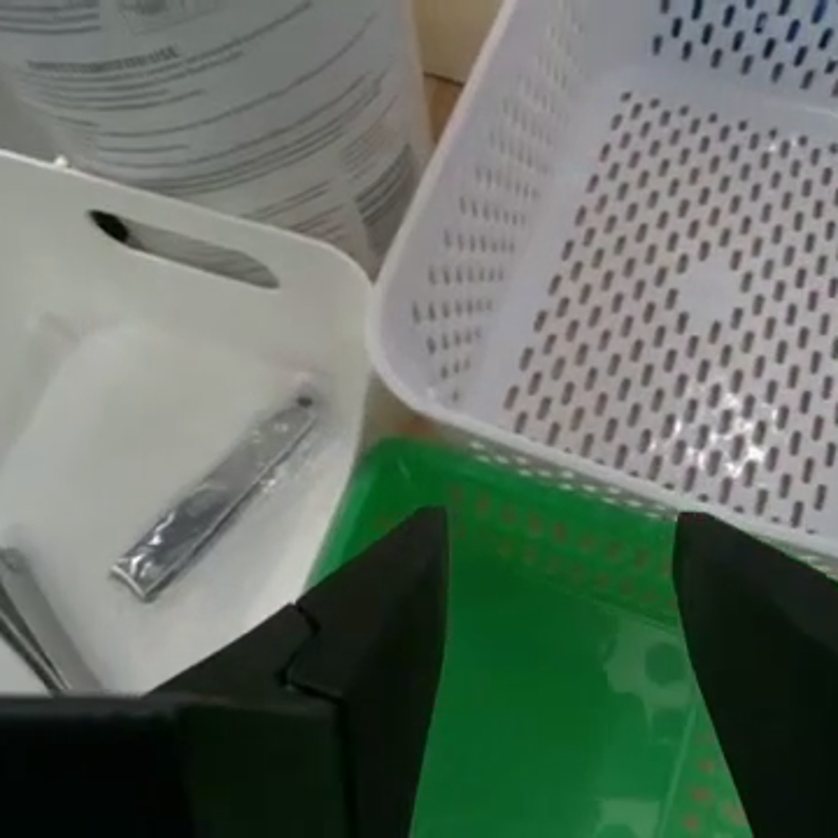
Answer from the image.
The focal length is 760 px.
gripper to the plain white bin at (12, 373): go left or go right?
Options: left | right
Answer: left
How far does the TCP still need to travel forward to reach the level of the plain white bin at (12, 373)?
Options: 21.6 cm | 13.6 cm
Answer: 13.6 cm
